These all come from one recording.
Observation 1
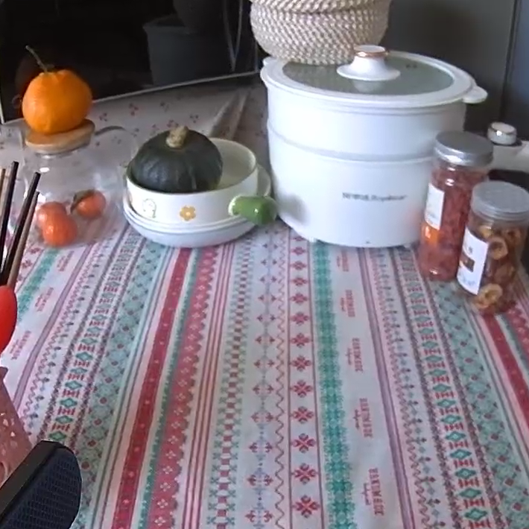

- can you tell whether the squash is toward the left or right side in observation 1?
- Left.
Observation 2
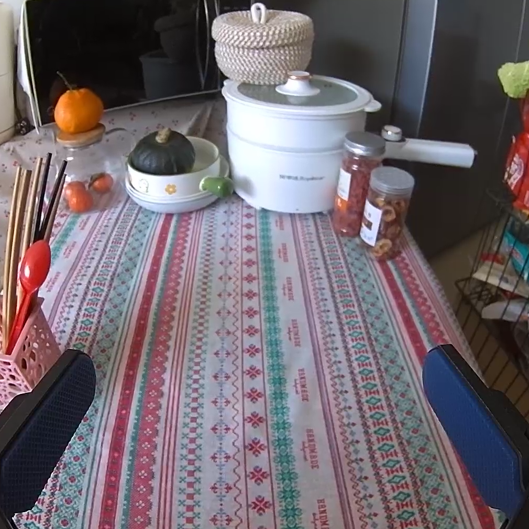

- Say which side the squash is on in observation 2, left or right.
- Left.
